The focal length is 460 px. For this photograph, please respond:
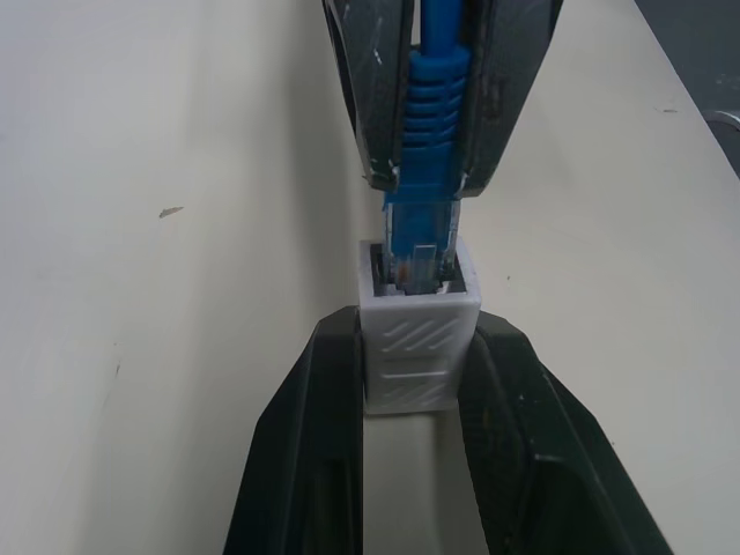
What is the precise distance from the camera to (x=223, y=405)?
0.316 ft

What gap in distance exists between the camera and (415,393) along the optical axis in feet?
0.293

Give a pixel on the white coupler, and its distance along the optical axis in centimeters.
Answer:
(419, 348), 8.1 centimeters

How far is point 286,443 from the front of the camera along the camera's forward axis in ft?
0.201

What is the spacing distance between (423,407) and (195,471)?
1.85 inches

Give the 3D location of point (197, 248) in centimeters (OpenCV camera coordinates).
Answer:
(-4.5, -0.8, 11.8)

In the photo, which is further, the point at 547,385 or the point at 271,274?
the point at 271,274

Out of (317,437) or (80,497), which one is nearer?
(317,437)

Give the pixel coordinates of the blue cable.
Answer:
[434,128]

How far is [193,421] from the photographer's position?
0.312ft

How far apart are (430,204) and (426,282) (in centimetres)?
1.5

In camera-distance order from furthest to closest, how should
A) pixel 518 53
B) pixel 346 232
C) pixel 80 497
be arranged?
1. pixel 346 232
2. pixel 80 497
3. pixel 518 53

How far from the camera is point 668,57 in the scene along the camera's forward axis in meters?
0.159

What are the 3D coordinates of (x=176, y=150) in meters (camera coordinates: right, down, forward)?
(-0.059, -0.039, 0.137)

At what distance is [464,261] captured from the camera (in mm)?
80

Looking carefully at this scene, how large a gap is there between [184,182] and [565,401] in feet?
0.375

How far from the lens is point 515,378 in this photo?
68mm

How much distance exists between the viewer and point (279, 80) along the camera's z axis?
15.4 centimetres

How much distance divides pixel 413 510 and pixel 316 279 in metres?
0.056
